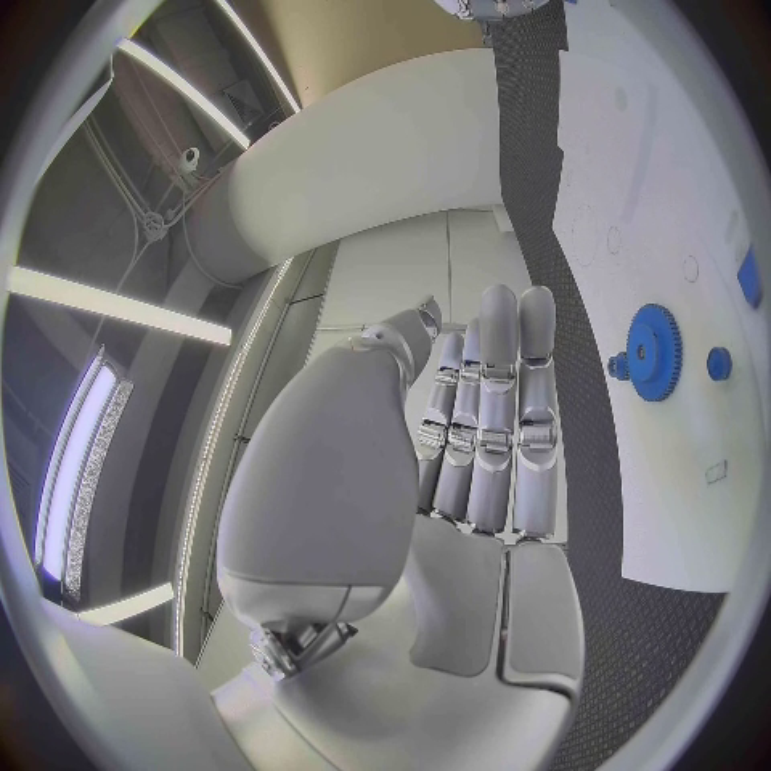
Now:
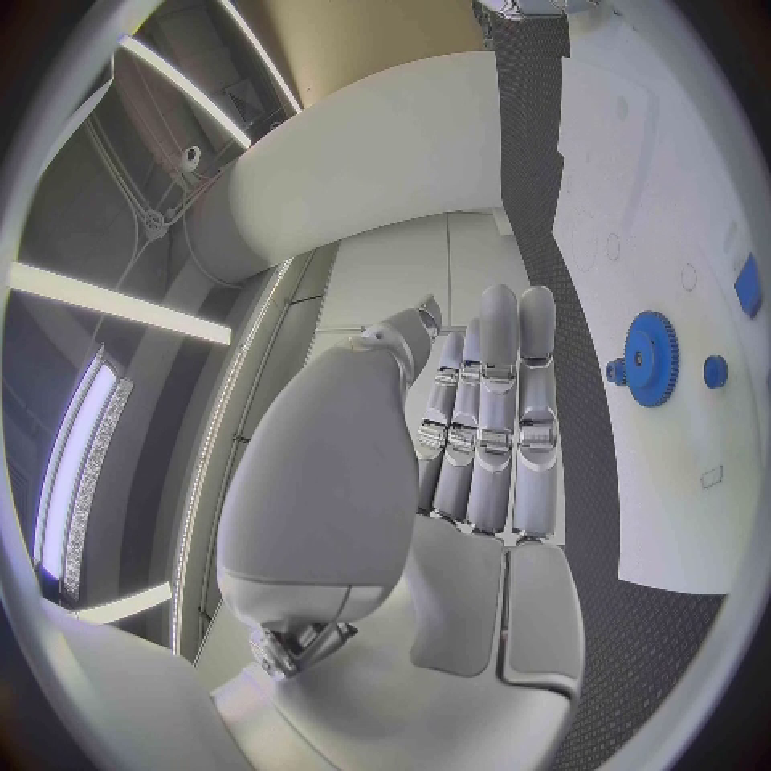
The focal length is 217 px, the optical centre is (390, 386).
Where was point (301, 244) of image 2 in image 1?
[300, 244]
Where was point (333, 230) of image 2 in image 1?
[332, 229]
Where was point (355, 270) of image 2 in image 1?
[355, 269]
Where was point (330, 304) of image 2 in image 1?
[330, 303]
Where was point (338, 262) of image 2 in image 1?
[338, 261]
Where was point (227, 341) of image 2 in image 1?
[227, 341]
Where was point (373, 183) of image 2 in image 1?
[372, 182]
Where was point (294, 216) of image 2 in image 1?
[294, 215]
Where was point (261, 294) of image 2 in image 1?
[261, 294]
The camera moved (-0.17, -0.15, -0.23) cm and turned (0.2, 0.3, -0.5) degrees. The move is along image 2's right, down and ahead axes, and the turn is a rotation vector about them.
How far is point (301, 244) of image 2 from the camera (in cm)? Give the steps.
In image 1: (300, 244)
Lens distortion: too large to triangulate
Depth ~ 142.7 cm
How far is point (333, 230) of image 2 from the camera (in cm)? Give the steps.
In image 1: (332, 229)
Lens distortion: too large to triangulate
Depth ~ 132.9 cm
